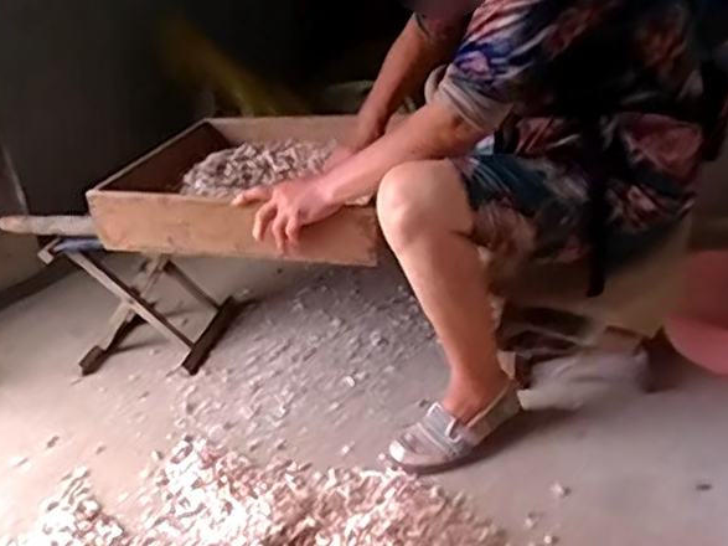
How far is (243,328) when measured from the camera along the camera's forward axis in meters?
1.861

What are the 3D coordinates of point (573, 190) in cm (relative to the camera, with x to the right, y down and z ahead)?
(31.5, -12.4, 119.8)

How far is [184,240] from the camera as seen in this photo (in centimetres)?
142.3

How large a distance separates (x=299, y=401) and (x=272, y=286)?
49.7 centimetres

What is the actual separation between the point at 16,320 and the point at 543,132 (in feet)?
4.655

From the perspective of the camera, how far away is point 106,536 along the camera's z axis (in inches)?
49.65

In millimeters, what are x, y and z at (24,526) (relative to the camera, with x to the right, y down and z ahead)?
(-564, 421, 1356)

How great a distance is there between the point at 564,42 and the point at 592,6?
0.060 metres

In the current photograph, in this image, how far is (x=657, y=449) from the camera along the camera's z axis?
1.366m

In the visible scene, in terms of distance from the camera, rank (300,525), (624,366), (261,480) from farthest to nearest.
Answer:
(624,366), (261,480), (300,525)

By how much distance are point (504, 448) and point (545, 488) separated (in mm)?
97

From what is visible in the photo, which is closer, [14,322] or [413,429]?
[413,429]

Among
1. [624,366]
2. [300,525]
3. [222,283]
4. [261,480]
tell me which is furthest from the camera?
[222,283]

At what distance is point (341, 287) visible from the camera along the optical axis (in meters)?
1.990

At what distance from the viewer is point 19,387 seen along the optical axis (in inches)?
68.64

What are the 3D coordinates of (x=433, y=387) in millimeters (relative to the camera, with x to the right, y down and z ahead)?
(139, 229, 1599)

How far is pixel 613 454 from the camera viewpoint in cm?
135.9

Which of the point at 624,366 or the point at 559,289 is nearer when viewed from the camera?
the point at 559,289

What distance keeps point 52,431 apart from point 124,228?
1.433ft

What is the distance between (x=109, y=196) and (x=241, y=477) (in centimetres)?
53.3

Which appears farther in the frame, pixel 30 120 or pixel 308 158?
pixel 30 120

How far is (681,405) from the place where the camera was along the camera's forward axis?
146.6 centimetres

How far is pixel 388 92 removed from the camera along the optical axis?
1641 millimetres
